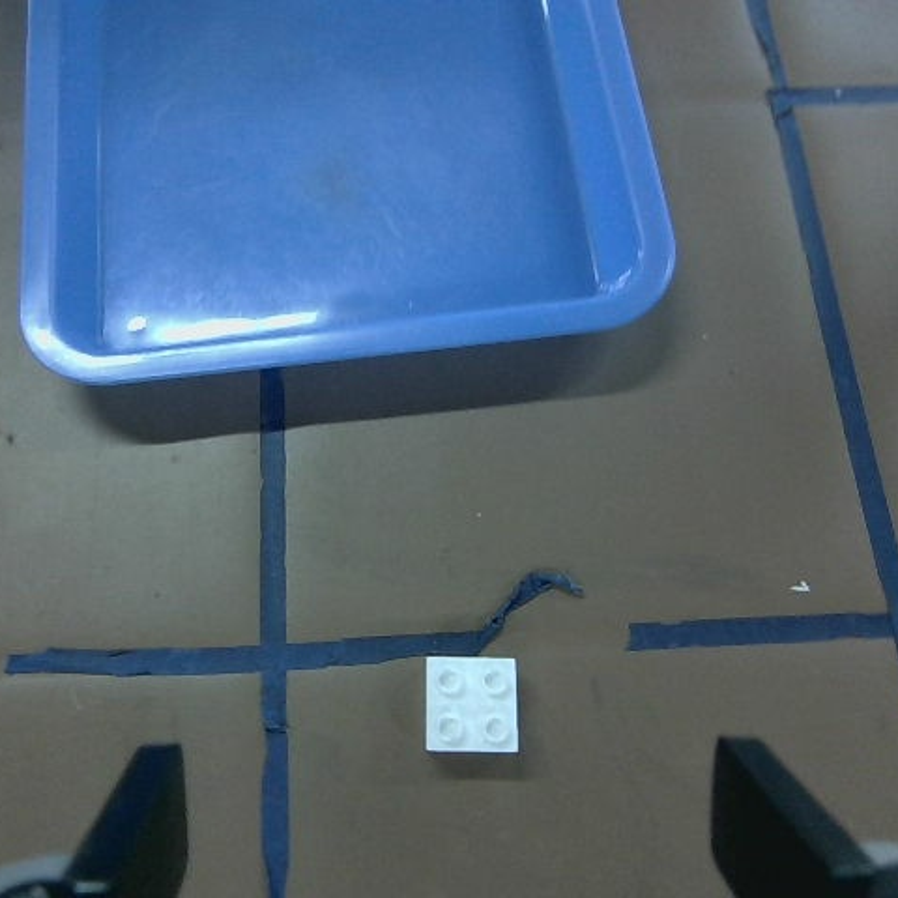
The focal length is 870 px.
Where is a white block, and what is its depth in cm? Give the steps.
Location: (470, 691)
Endpoints: (472, 657), (472, 751)
Apparent size = 751 − 657 = 94 px
True size ≈ 3.1 cm
Depth = focal length × true size / apparent size = 870 × 3.1 / 94 = 28.7 cm
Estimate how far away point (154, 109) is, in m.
0.416
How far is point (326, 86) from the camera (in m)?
0.417
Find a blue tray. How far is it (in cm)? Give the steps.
Location: (270, 182)
Endpoints: (25, 191), (661, 191)
Apparent size = 661 − 25 = 636 px
True size ≈ 26.5 cm
Depth = focal length × true size / apparent size = 870 × 26.5 / 636 = 36.2 cm
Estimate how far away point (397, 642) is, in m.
0.331
